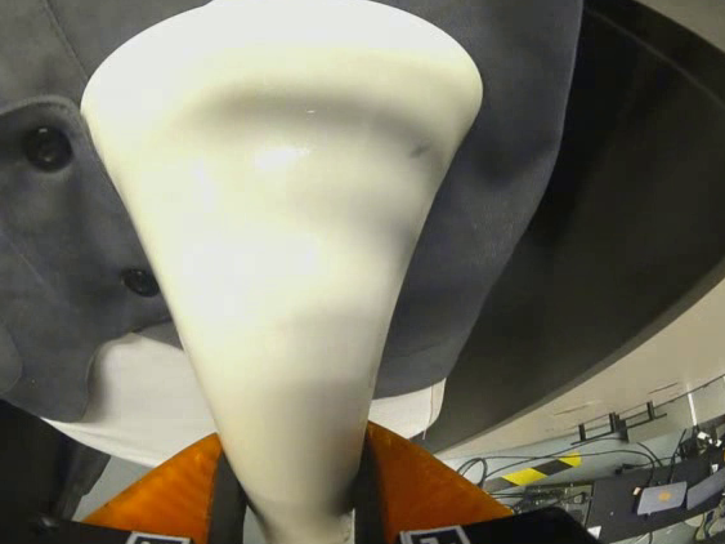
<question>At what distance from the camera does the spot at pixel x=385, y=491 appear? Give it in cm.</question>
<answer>about 9.4 cm</answer>
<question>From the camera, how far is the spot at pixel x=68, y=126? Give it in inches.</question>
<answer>about 4.1 in</answer>
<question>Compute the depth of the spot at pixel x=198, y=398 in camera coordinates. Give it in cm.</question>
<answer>about 25.0 cm</answer>
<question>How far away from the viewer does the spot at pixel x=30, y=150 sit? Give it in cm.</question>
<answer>about 10.2 cm</answer>
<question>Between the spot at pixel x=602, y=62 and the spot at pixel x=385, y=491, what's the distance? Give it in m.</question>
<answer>about 0.168 m</answer>
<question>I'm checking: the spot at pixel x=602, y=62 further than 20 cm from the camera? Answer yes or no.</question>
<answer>no</answer>
